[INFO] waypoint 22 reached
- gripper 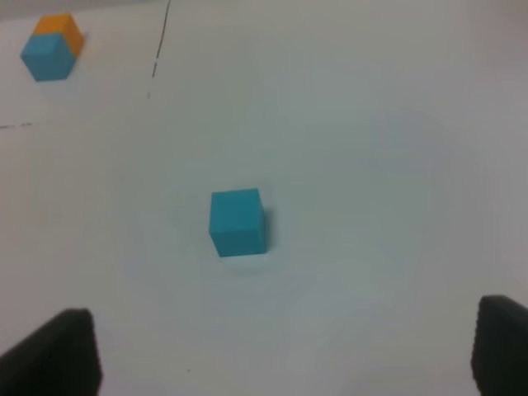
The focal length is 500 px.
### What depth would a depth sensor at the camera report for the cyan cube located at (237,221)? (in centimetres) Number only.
39

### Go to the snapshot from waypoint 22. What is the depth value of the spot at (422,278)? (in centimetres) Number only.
39

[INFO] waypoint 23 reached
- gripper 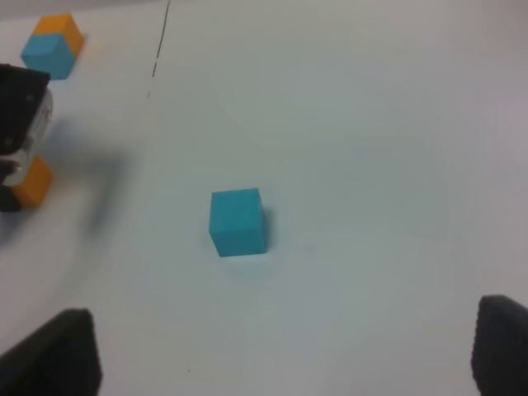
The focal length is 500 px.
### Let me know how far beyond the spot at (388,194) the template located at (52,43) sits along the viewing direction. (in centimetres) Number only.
14

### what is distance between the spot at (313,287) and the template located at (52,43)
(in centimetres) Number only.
42

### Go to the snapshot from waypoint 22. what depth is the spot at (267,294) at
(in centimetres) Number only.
39

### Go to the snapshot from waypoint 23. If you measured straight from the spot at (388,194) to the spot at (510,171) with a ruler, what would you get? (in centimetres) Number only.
11

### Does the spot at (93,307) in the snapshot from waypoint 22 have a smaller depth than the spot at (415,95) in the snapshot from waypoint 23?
Yes

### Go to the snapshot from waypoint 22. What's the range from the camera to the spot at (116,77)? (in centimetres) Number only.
59

